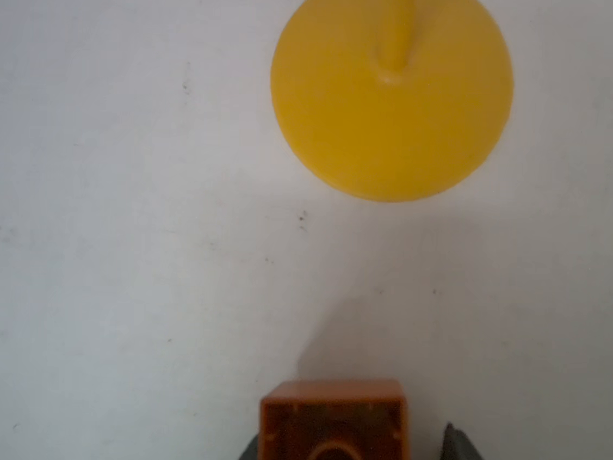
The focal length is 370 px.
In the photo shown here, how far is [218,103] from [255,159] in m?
0.022

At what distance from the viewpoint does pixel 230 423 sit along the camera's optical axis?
0.339 ft

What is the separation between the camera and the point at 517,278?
97 mm

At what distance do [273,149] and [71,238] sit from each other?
0.065 metres

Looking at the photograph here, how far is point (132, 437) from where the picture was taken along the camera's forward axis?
0.352 feet

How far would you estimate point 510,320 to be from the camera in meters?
0.095

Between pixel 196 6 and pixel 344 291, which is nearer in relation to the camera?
pixel 344 291

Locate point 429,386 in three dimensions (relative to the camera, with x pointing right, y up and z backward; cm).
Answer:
(3.4, -4.0, -9.6)

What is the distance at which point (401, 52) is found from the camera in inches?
3.97

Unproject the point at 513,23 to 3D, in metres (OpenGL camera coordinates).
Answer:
(0.067, 0.062, -0.111)

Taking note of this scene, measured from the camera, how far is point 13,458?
0.112 meters

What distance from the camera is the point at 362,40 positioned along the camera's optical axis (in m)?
0.114

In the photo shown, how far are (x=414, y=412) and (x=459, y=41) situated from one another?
0.341 ft

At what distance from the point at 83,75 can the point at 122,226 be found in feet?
0.166

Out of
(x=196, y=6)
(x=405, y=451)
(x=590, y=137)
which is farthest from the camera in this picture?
(x=196, y=6)

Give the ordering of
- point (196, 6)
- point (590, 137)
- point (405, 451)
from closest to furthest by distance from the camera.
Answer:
1. point (405, 451)
2. point (590, 137)
3. point (196, 6)

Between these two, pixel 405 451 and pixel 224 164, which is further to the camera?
pixel 224 164

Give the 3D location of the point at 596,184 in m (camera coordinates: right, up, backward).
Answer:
(0.086, 0.013, -0.098)

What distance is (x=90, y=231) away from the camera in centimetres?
12.1

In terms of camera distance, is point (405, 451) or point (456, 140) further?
point (456, 140)

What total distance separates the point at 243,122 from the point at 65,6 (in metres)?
0.075

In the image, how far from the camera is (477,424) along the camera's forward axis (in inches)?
3.63

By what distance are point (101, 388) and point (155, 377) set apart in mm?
15
